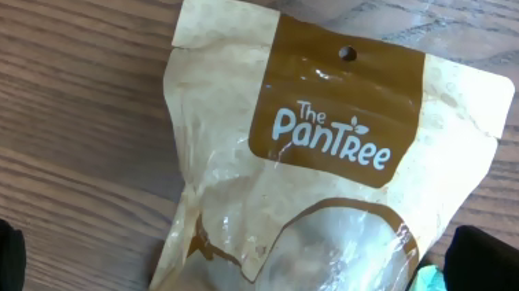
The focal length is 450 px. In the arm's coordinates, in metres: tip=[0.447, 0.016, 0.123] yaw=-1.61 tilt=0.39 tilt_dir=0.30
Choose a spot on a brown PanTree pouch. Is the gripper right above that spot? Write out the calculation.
Brown PanTree pouch: pixel (339, 126)
Going straight down, the gripper lands at: (256, 153)
Offset right in the picture: about 0.034 m
Offset up in the picture: about 0.010 m
Picture right, in the arm's axes = (cos(yaw), sin(yaw)) = (cos(-1.61), sin(-1.61)) = (-0.039, -0.999)
Picture up, in the arm's axes = (-sin(yaw), cos(yaw)) = (0.999, -0.039)
Move = offset right * picture right + offset up * picture up = 0.034 * (-0.039, -0.999) + 0.010 * (0.999, -0.039) = (0.009, -0.034) m
New position = tip + move = (0.447, 0.016) + (0.009, -0.034) = (0.456, -0.018) m
Length of the move = sqrt(0.009^2 + (-0.034)^2) = 0.035 m
Lined up (within 0.02 m)? 0.035 >= 0.02, so no
